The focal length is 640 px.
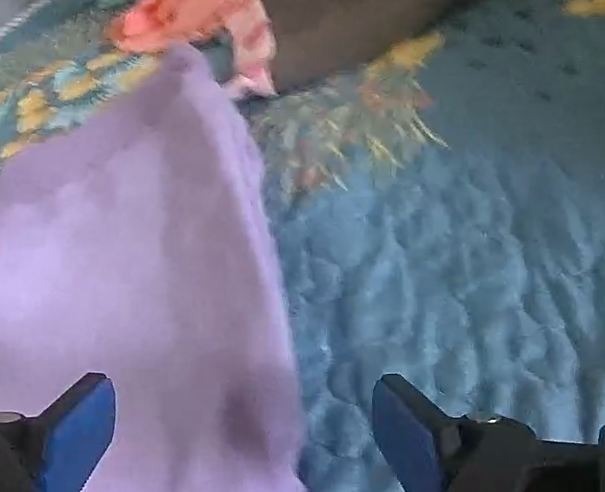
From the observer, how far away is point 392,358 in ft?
0.73

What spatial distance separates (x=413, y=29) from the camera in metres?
0.34

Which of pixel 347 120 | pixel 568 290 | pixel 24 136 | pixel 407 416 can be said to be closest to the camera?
pixel 407 416

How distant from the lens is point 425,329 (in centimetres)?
22.4

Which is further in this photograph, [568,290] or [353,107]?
[353,107]

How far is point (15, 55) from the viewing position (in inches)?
24.56

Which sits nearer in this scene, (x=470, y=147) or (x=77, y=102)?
(x=470, y=147)

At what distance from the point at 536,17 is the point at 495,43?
2.9cm

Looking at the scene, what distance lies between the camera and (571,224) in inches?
8.95

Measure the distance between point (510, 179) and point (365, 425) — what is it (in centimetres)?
11.5

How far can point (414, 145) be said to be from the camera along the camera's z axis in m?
0.29

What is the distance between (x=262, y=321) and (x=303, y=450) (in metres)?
0.05

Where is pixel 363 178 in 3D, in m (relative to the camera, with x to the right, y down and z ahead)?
(0.027, -0.030, 0.285)

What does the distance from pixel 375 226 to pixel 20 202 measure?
207mm

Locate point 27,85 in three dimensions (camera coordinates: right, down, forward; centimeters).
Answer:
(-24.9, -14.6, 54.0)

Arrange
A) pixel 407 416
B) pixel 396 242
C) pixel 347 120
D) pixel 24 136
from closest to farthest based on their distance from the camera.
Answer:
pixel 407 416, pixel 396 242, pixel 347 120, pixel 24 136

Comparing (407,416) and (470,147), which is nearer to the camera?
(407,416)

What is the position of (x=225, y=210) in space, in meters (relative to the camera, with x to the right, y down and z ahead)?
(-0.030, -0.014, 0.255)

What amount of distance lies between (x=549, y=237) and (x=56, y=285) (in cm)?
21.8

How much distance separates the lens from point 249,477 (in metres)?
0.20

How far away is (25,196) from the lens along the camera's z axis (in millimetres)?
344

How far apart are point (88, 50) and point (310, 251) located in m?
0.37

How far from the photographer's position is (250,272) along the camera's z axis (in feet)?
0.76
